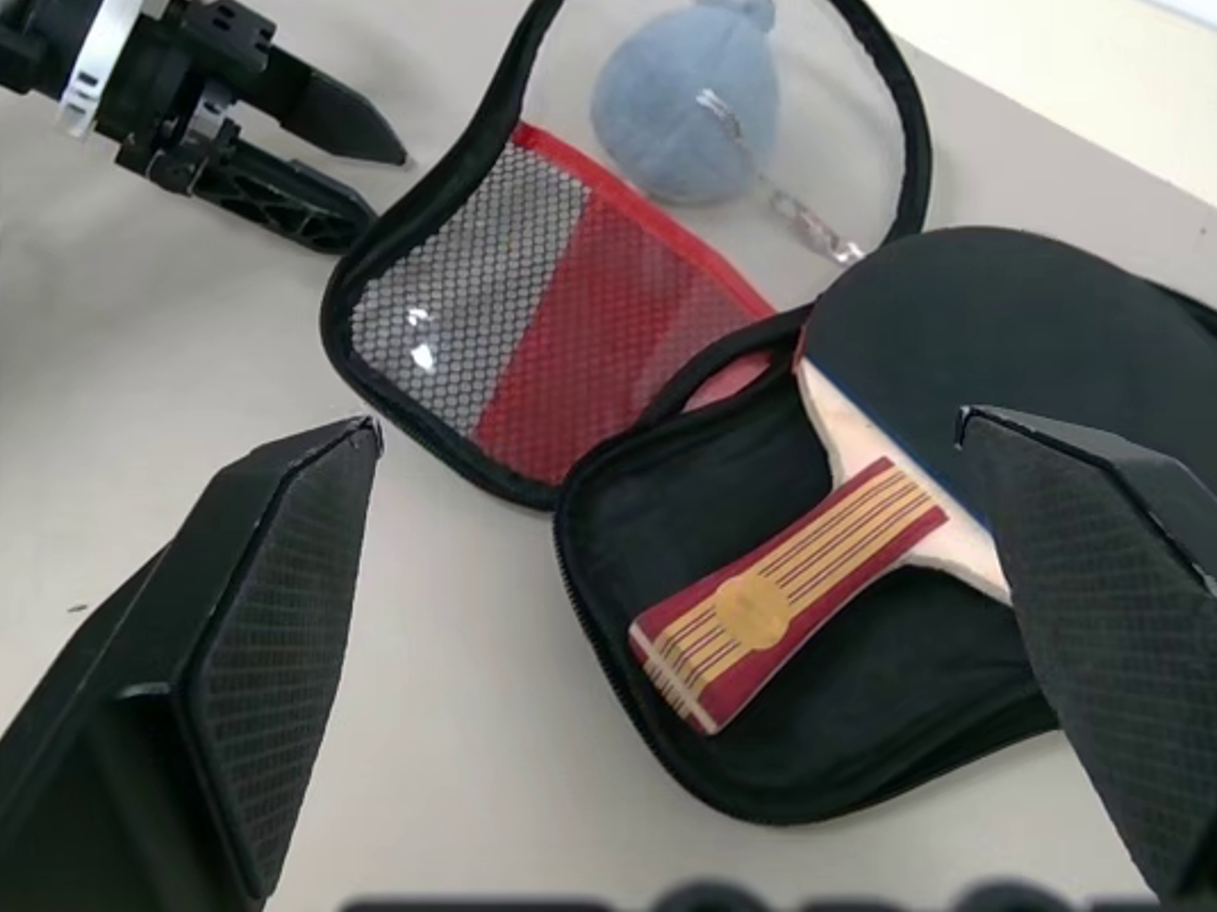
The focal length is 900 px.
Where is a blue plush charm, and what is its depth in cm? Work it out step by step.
Location: (688, 98)
Endpoints: (594, 95), (779, 95)
Apparent size = 779 - 594 = 185 px
Actual size: about 7.7 cm
Distance = focal length * actual size / apparent size = 900 * 7.7 / 185 = 37.5 cm
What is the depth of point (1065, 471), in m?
0.08
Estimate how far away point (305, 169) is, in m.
0.34
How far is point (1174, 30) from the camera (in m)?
0.58
